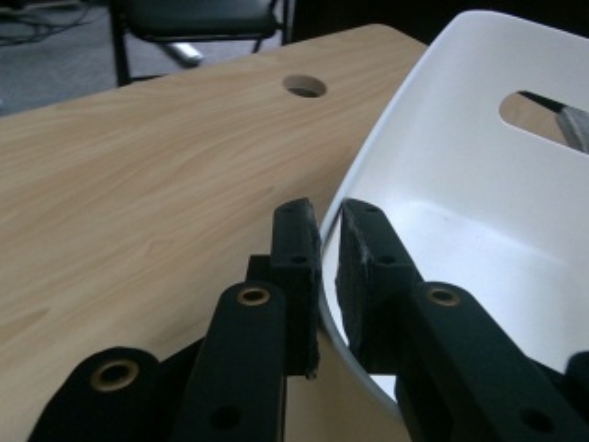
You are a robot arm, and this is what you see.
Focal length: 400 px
camera depth of the point at (444, 133) ... 26.4 cm
camera depth of the point at (392, 352) ... 7.9 cm
camera depth of the point at (175, 58) ... 162.6 cm
camera depth of the point at (218, 78) ... 42.4 cm
camera depth of the point at (59, 212) ... 27.1 cm
camera depth of the point at (475, 196) ... 28.3 cm
the point at (240, 175) z distance from camera ... 32.5 cm
the point at (59, 212) to the point at (475, 196) dist ... 29.0 cm
